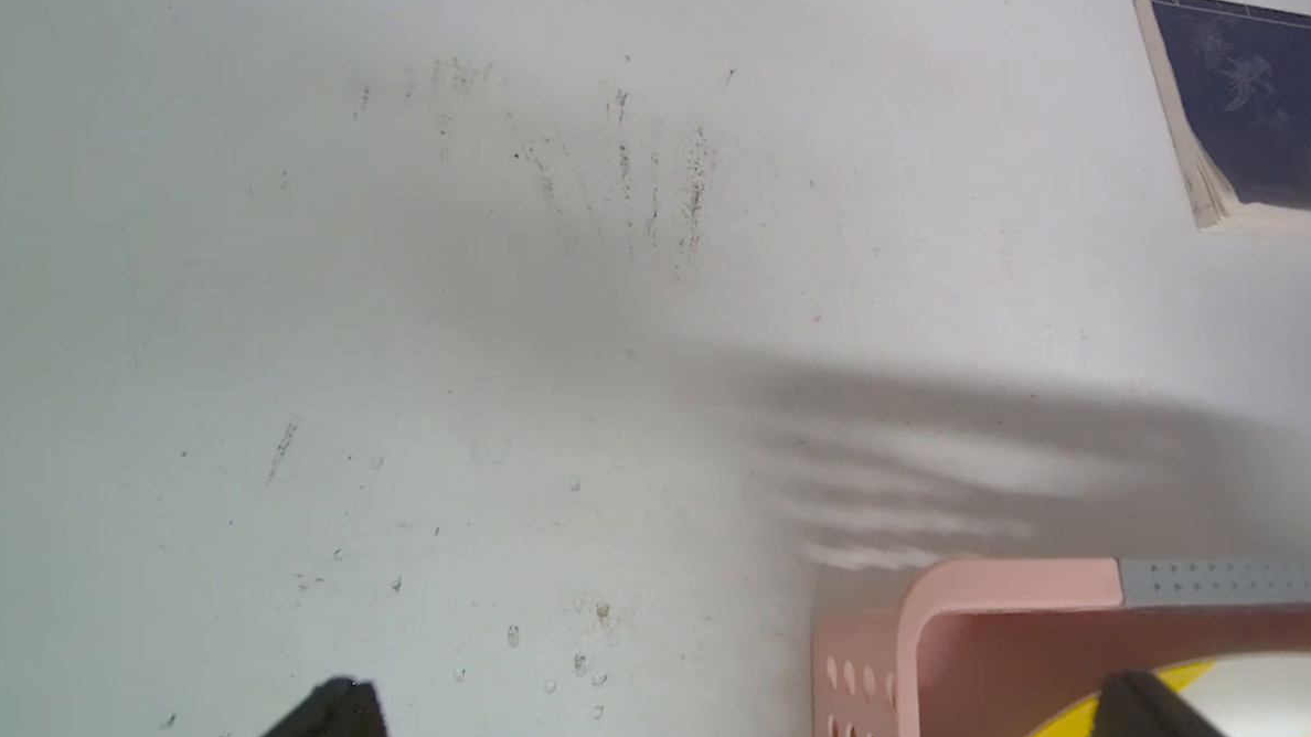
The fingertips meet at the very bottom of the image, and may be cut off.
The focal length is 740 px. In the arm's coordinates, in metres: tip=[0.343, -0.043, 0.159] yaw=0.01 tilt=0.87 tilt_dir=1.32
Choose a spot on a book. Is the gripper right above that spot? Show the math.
Book: pixel (1304, 120)
Where the gripper would land: (600, 640)
Gap right in the image ~ 0.347 m
Gap up in the image ~ 0.229 m
Image right, in the arm's axes = (cos(yaw), sin(yaw)) = (cos(0.01), sin(0.01)) = (1.000, 0.010)
Image up, in the arm's axes = (-sin(yaw), cos(yaw)) = (-0.010, 1.000)
Move = gap right * image right + gap up * image up = 0.347 * (1.000, 0.010) + 0.229 * (-0.010, 1.000) = (0.345, 0.232) m
Goal = tip + move = (0.343, -0.043) + (0.345, 0.232) = (0.688, 0.189) m
Distance to move = sqrt(0.345**2 + 0.232**2) = 0.416 m
Lined up (within 0.02 m)? 0.416 >= 0.02, so no
